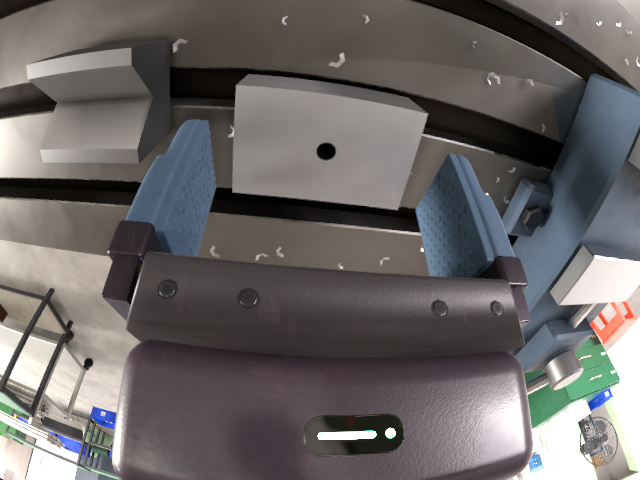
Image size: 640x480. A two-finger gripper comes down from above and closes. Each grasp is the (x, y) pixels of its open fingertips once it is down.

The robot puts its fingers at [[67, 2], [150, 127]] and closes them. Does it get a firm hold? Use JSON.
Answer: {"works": false, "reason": "finger_hits_object"}

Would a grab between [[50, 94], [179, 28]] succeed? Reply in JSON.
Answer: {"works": true}

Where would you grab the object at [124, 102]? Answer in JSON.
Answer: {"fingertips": [[132, 9], [142, 167]]}

